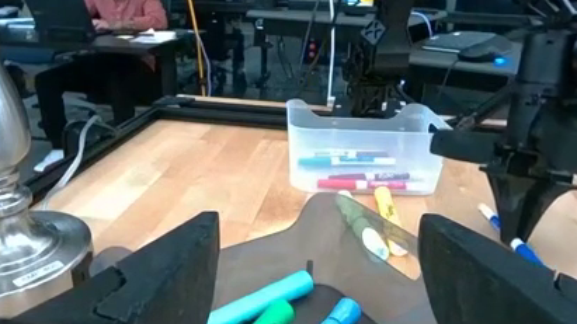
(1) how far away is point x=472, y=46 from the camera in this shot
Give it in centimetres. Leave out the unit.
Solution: 114
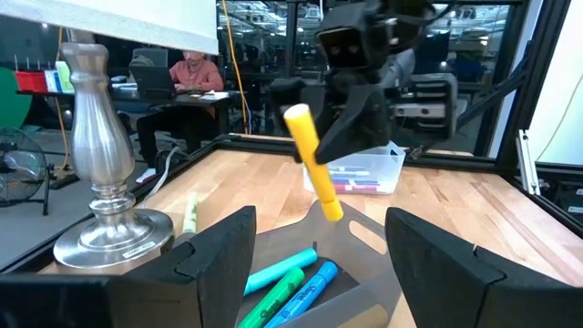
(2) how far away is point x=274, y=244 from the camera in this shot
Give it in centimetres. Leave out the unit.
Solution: 35
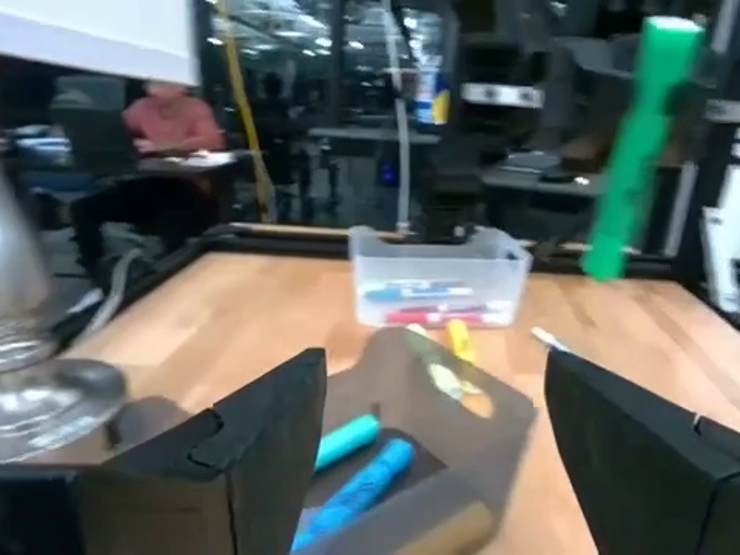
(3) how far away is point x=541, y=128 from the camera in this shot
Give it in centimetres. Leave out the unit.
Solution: 30
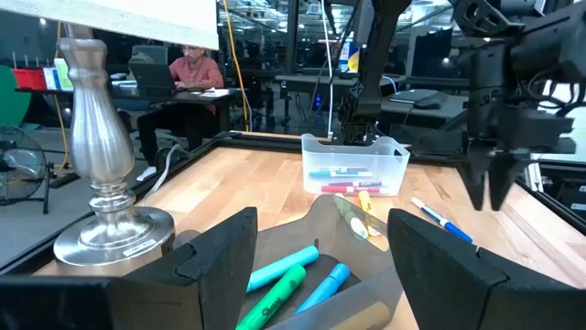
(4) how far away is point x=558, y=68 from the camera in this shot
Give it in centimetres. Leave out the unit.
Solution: 32
